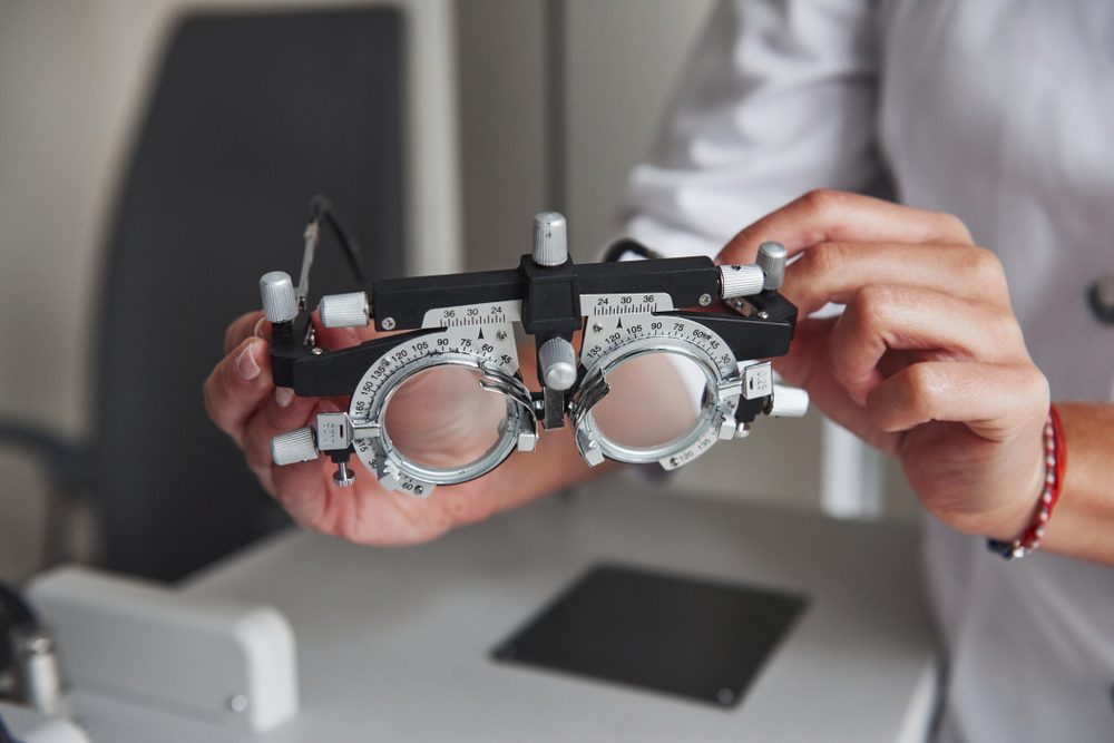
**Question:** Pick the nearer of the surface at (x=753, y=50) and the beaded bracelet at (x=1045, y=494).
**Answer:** beaded bracelet at (x=1045, y=494)

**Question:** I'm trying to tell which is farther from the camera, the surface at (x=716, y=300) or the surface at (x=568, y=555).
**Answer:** surface at (x=568, y=555)

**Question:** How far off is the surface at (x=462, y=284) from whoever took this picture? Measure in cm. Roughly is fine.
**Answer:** 43

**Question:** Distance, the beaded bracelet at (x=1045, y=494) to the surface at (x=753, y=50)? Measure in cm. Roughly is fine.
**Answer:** 23

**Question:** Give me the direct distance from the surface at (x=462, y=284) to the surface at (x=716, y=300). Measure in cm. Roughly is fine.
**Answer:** 7

